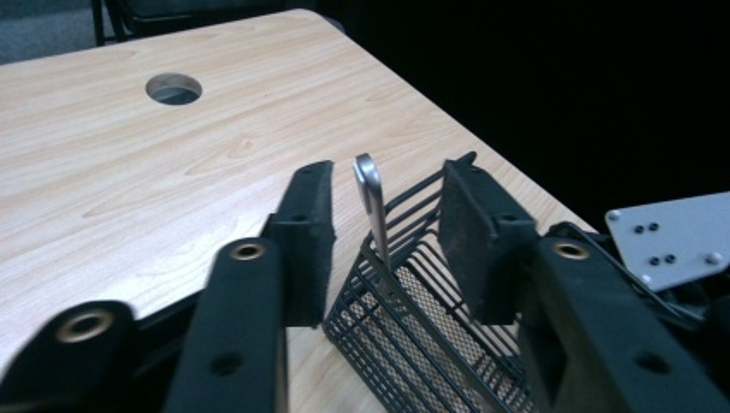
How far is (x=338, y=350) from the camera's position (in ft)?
0.83

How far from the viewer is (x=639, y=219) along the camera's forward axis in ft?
0.70

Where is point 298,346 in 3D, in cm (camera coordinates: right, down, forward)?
(-4.4, 9.2, 24.6)

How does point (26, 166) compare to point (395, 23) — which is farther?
point (395, 23)

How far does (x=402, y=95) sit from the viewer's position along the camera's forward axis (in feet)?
1.50

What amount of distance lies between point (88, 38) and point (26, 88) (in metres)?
1.33

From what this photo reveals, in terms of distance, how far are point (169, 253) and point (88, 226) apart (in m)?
0.06

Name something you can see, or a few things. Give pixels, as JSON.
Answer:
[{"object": "metal utensil handle", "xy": [371, 202]}, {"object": "basket", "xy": [431, 336]}]

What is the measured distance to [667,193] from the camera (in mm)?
781

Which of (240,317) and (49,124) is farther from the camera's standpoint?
(49,124)

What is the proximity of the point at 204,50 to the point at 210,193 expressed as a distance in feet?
0.66

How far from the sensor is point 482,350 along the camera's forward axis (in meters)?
0.25

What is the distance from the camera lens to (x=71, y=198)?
0.27 m

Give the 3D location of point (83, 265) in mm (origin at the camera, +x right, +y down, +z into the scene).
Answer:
(-183, 38, 241)

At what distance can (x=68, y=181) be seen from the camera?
27.3 centimetres

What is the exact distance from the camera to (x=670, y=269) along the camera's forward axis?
19.4 centimetres

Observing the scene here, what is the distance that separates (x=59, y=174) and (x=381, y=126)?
0.29 meters

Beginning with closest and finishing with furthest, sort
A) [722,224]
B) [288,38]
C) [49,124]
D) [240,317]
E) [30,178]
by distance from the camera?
[240,317] → [722,224] → [30,178] → [49,124] → [288,38]
